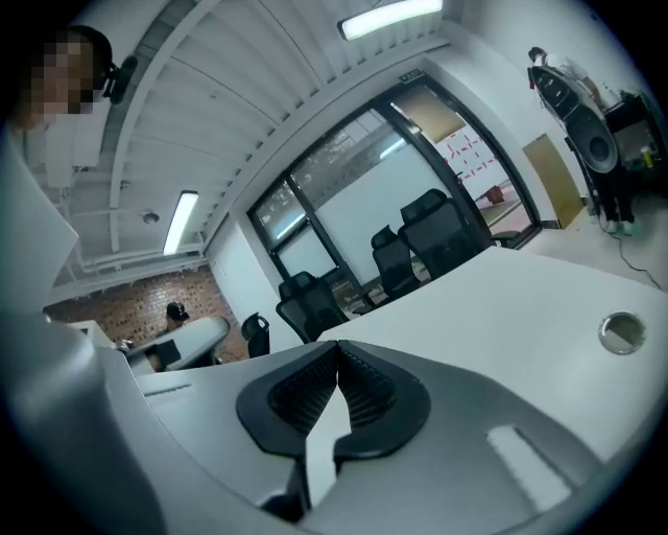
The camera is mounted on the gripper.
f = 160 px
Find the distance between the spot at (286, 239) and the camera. About 2166 mm.
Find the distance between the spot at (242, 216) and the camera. About 2219 mm.
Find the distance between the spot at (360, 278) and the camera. About 1926 mm.
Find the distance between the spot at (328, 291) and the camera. About 1311 mm.
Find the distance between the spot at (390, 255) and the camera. About 1461 mm.
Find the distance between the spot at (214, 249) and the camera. About 2415 mm.
